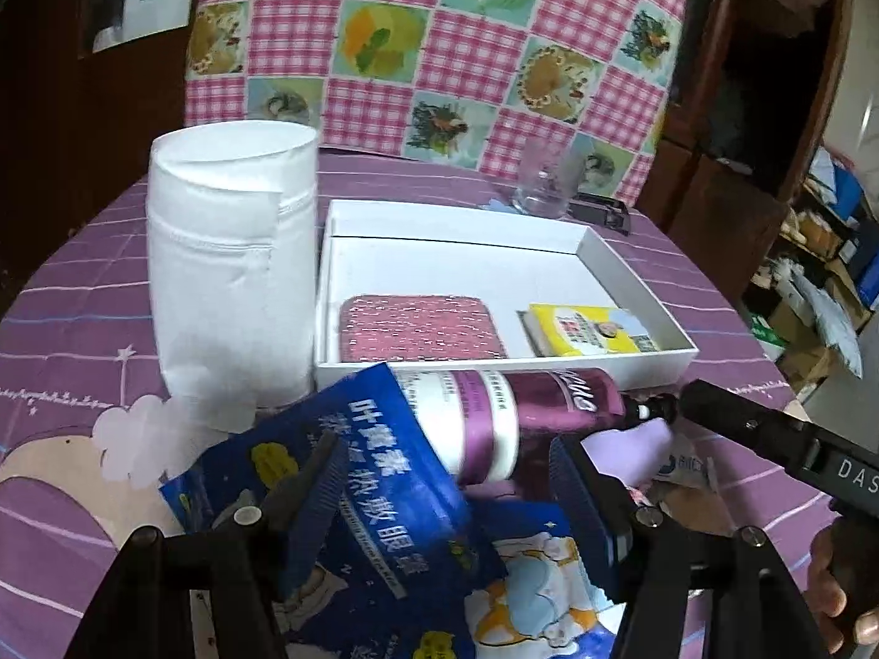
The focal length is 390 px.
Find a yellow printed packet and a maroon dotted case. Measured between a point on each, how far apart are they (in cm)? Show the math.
Yellow printed packet: at (589, 330), depth ≈ 26.6 cm
Maroon dotted case: at (420, 327), depth ≈ 24.2 cm
Difference across the image ≈ 12.0 cm
Depth difference = 26.6 - 24.2 = 2.4 cm
Total distance = sqrt(difference across the image^2 + depth difference^2) = sqrt(12.0^2 + 2.4^2) = 12.2 cm
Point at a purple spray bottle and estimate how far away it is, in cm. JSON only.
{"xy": [520, 415], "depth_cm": 16.5}
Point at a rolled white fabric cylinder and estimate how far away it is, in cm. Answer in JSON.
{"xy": [232, 270], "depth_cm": 13.5}
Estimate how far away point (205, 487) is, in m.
0.129
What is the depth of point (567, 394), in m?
0.174
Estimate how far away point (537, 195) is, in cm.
44.0
